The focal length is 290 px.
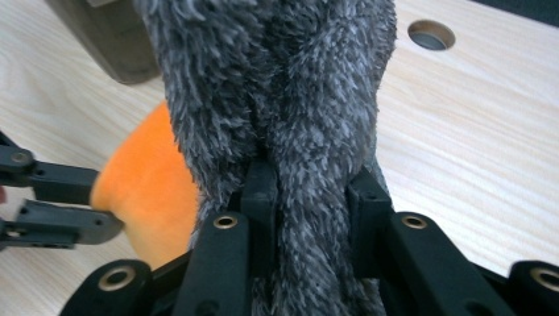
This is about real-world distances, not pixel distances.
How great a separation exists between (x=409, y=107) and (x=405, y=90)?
0.066 feet

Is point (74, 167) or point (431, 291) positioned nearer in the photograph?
point (431, 291)

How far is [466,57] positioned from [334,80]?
11.23 inches

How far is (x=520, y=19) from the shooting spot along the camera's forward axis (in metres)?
0.319

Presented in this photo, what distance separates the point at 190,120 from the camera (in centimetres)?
7.8

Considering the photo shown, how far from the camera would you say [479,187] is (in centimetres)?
21.9

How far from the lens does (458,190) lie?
21.8cm

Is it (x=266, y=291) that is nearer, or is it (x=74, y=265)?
(x=266, y=291)

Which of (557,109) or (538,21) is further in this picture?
(538,21)

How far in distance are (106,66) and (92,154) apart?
3.00 inches

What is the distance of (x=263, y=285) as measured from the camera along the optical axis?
7.8 centimetres

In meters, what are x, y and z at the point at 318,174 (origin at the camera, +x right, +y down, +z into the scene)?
(0.010, 0.004, 0.076)

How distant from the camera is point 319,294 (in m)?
0.071

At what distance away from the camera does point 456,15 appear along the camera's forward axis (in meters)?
0.321

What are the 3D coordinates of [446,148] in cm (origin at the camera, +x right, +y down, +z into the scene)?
(13.8, -0.8, 23.6)

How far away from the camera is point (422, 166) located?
22.8cm

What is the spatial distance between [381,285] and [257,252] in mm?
32
